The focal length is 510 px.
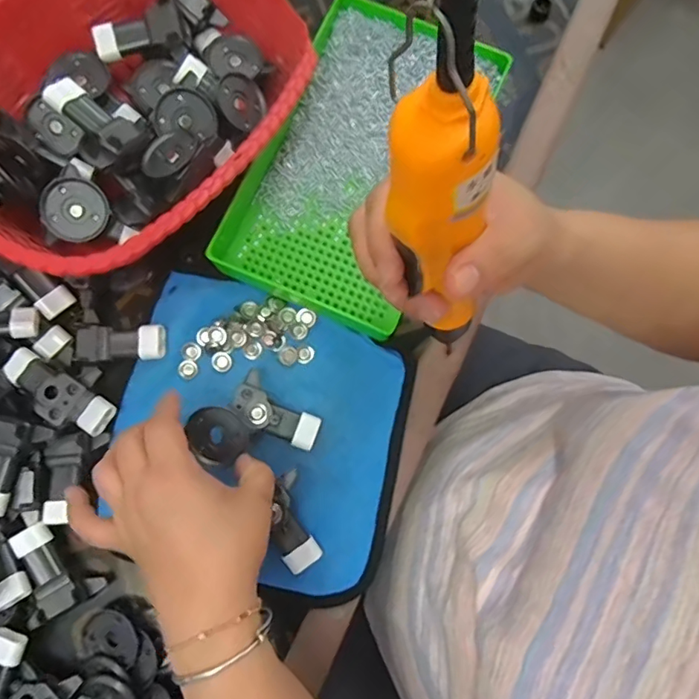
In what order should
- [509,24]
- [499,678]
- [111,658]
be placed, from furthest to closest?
[509,24], [111,658], [499,678]

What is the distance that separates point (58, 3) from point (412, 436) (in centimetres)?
40.0

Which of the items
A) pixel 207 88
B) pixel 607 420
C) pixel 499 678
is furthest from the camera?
pixel 207 88

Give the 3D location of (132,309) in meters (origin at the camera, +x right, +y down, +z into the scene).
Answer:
(-0.170, -0.031, 0.399)

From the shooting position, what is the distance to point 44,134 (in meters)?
0.367

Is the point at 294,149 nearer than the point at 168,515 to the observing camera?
No

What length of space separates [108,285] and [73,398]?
10.0 cm

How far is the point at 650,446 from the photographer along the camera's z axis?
0.254 metres

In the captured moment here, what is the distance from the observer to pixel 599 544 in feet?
0.795

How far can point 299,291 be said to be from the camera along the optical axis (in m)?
0.394

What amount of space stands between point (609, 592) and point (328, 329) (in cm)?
24.5

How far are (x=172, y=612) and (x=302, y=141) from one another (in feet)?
1.123

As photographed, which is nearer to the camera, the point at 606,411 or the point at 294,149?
the point at 606,411

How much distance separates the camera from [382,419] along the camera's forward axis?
38.1 centimetres

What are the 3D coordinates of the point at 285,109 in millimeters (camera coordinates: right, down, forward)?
(-44, -163, 355)

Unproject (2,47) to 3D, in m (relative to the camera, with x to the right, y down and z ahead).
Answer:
(-0.236, -0.205, 0.352)

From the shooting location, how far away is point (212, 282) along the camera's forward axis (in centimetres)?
39.9

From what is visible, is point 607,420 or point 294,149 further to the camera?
point 294,149

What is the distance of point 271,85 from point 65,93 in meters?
0.149

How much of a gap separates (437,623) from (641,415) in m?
0.189

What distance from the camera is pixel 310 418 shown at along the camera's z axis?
14.70 inches

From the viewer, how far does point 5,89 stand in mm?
361

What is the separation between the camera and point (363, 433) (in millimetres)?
379
